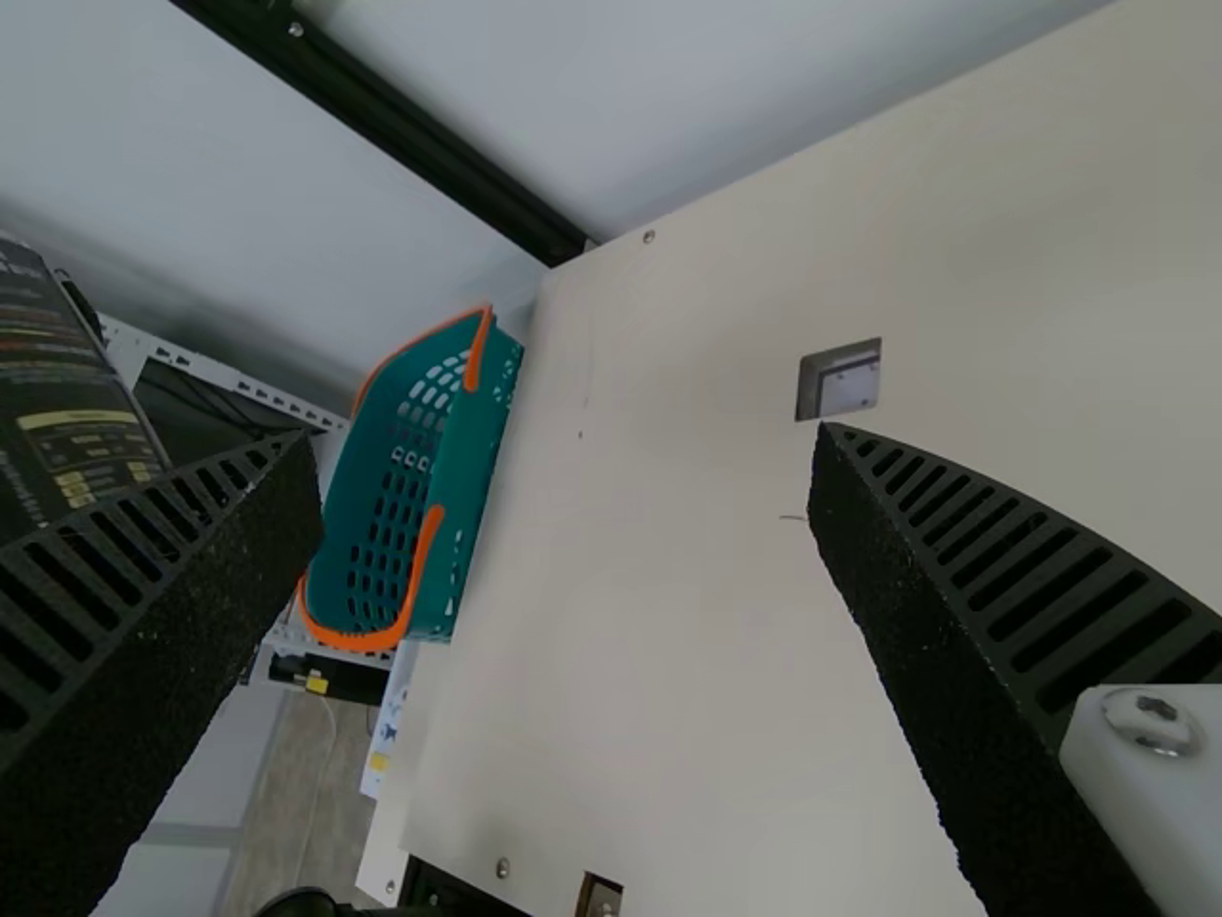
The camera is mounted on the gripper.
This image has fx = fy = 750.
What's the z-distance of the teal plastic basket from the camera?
96 cm.
